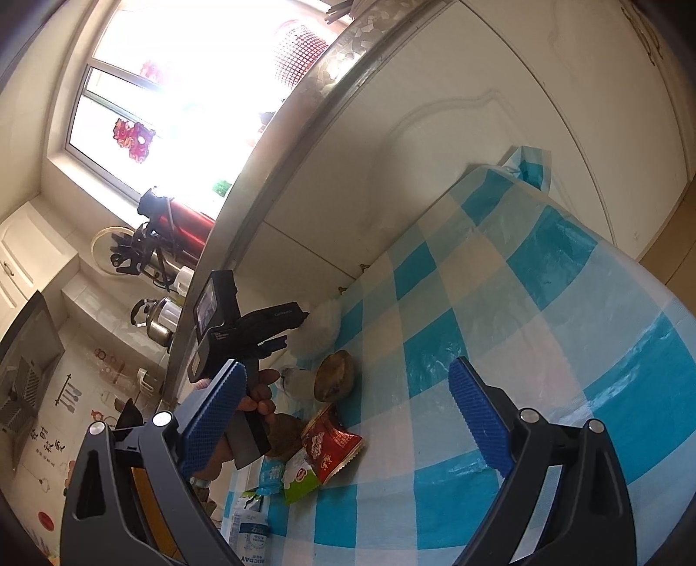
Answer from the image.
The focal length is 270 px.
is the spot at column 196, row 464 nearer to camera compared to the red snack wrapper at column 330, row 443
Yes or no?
yes
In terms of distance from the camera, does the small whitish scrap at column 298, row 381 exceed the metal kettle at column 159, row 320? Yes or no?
no
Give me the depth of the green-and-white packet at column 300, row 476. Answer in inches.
7.8 in
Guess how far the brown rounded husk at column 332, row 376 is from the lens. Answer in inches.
9.8 in
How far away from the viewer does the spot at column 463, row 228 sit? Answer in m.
0.240 m
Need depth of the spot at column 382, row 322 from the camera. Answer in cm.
27.8 cm
